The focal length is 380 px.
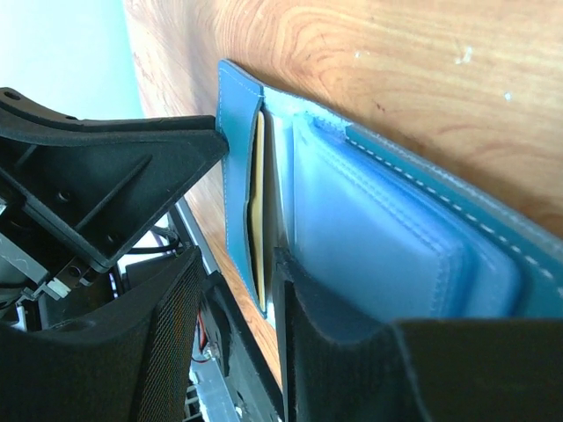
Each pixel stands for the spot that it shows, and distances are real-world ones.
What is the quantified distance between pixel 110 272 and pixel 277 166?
0.892 feet

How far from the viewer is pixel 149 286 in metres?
0.099

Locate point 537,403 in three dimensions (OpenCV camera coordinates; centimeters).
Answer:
(2.0, 1.5, 3.1)

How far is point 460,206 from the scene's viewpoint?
0.065 meters

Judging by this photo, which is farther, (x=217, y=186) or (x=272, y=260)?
(x=217, y=186)

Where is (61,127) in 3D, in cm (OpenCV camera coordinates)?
(-10.3, -3.9, 16.9)

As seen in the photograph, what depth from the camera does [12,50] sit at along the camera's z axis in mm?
452

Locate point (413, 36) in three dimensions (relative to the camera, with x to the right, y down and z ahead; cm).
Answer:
(2.4, -3.2, 7.1)

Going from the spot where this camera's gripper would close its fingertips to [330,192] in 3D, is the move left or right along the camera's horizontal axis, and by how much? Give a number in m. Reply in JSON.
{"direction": "right", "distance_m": 0.029}

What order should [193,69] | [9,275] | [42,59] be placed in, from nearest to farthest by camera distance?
[9,275], [193,69], [42,59]

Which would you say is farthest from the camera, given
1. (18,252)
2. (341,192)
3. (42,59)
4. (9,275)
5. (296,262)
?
(42,59)

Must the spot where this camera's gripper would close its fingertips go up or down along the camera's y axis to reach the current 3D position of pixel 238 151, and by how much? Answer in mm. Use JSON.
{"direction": "up", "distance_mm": 43}

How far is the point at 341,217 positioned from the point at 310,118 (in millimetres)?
29

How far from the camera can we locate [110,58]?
1.657 ft

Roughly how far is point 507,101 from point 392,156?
0.023 m

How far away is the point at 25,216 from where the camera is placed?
164 mm

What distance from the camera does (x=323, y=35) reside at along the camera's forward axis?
95 mm

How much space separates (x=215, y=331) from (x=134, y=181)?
17.3 cm

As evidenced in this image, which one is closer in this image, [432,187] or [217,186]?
[432,187]

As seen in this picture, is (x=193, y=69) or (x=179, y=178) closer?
(x=179, y=178)

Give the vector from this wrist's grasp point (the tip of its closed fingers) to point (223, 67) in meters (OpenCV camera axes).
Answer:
(-0.007, -0.078, 0.006)

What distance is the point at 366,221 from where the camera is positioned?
0.082m

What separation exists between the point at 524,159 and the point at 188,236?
0.328m

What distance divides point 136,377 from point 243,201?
10.0 centimetres

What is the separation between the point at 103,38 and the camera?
48.9cm

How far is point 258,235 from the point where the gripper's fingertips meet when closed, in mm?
12

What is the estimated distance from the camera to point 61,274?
0.163m
